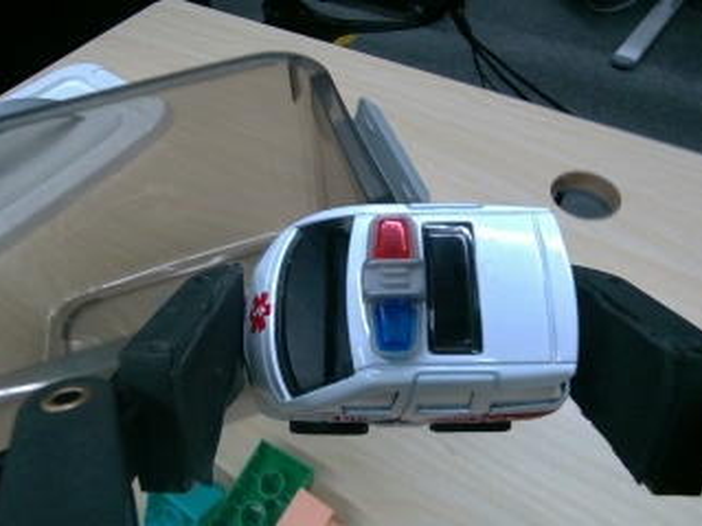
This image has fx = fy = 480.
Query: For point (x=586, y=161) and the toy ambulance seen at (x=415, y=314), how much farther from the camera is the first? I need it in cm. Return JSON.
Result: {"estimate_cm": 30.2}
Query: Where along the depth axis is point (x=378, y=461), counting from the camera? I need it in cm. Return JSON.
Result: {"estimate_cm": 25.5}
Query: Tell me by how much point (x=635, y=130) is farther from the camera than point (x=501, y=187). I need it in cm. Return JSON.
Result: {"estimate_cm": 92.6}
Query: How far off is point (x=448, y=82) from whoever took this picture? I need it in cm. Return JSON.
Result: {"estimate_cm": 44.4}
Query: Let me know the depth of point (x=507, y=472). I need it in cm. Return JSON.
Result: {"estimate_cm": 24.6}
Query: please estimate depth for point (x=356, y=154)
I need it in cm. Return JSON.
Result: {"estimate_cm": 21.0}
